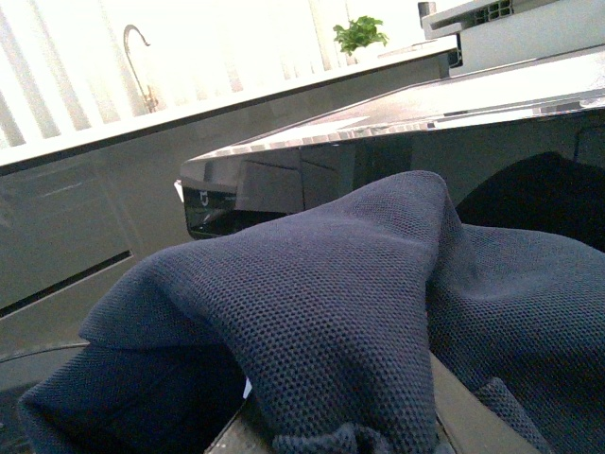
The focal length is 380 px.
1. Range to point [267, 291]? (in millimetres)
About 64 millimetres.
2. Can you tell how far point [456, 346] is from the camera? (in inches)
That's 3.5 inches.
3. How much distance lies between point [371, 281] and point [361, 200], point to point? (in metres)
0.049 metres
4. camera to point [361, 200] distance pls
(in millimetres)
113 millimetres from the camera.
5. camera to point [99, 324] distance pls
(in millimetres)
I'd estimate 88 millimetres.
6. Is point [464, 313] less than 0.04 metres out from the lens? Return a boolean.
False
